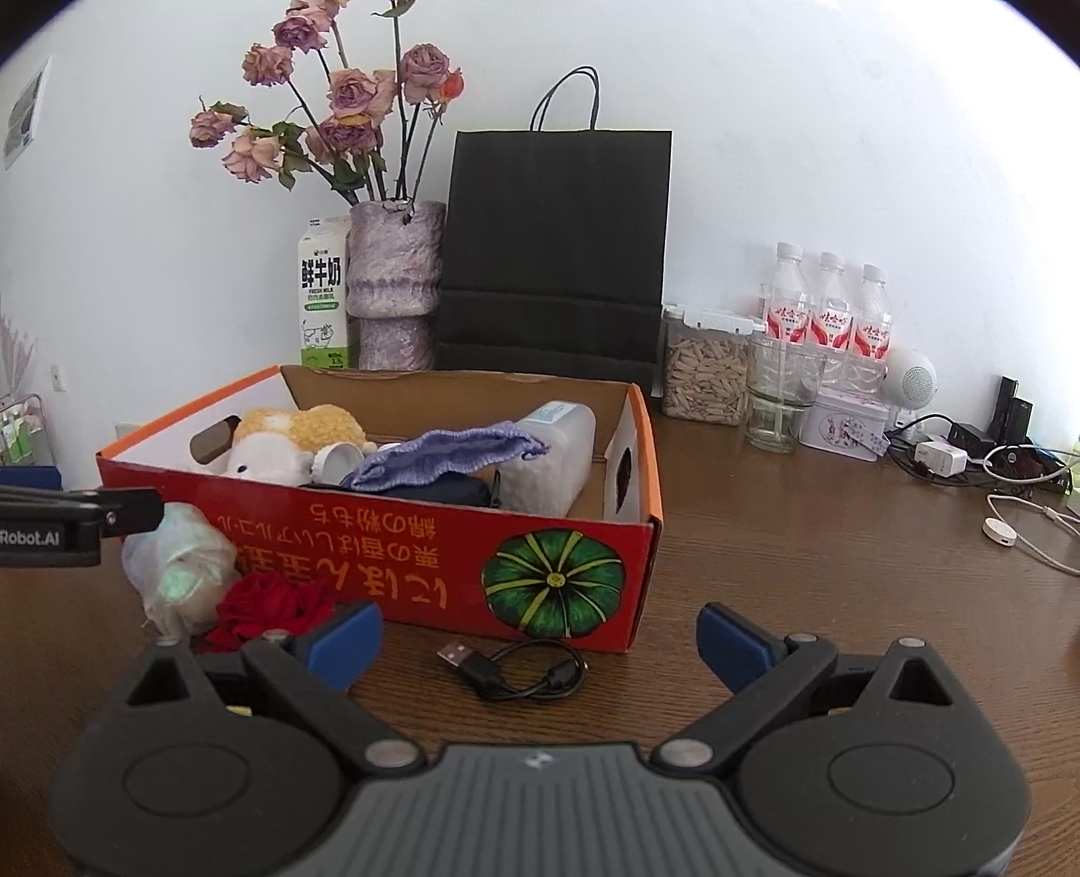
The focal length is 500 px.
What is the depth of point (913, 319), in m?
0.52
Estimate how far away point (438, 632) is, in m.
0.23
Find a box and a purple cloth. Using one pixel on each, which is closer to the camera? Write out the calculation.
Box: at (433, 564), depth ≈ 20.9 cm
Purple cloth: at (414, 464), depth ≈ 23.2 cm
Depths: 20.9 < 23.2
Answer: box
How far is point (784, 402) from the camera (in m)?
0.47
